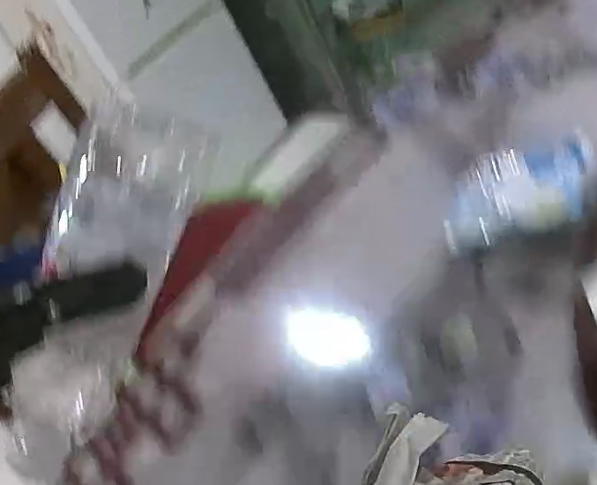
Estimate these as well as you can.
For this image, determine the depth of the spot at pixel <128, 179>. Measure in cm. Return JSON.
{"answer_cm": 18.9}

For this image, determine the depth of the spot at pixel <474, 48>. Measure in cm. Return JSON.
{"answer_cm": 49.0}

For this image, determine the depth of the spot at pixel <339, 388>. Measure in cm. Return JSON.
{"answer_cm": 28.8}

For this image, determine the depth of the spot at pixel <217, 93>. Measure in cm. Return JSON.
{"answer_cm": 183.9}

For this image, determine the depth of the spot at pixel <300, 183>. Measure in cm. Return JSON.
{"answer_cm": 44.0}

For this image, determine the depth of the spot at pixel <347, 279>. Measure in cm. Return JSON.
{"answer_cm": 34.2}

